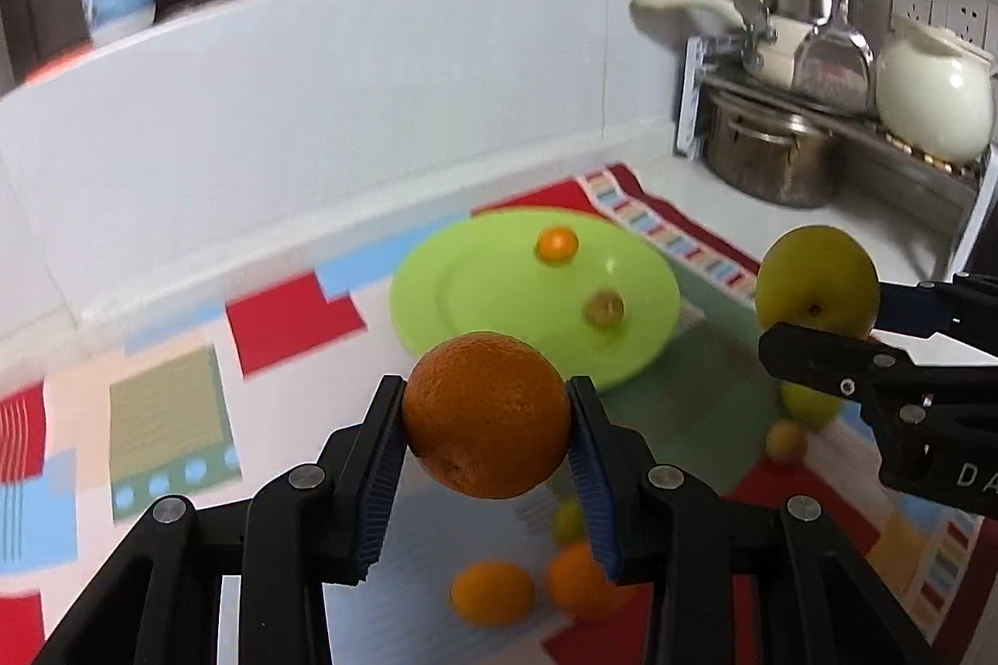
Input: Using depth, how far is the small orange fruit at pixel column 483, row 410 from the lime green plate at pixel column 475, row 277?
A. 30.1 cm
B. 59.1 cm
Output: A.
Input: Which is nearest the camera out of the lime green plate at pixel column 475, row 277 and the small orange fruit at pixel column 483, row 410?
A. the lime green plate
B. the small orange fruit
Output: B.
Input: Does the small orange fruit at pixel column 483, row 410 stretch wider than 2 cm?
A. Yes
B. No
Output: A.
